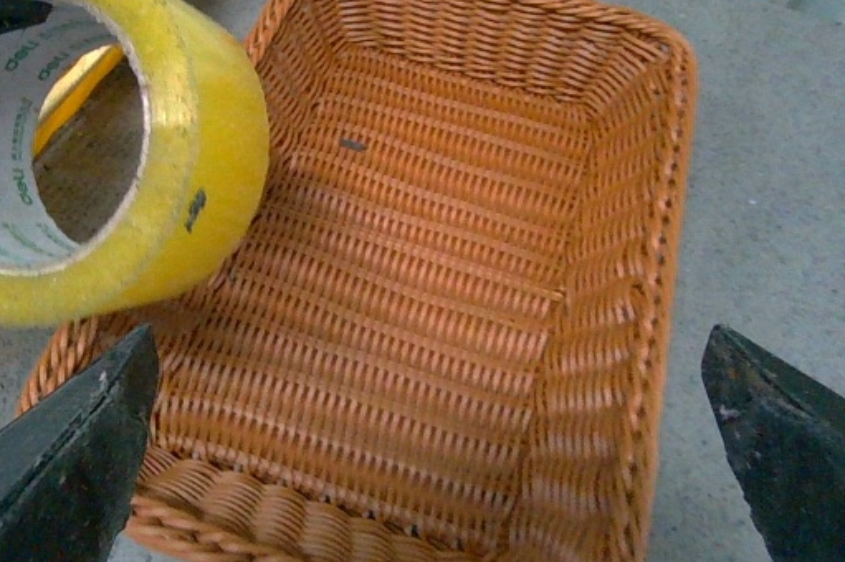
<question>If you want to line up with the tape at pixel (190, 144), is it a left or a right move? Tell me briefly.</question>
<answer>The tape at pixel (190, 144)? left.</answer>
<question>How far forward is the tape at pixel (190, 144), measured from the fingertips along where the gripper points? Tell me briefly.</question>
<answer>Still 3.1 inches.</answer>
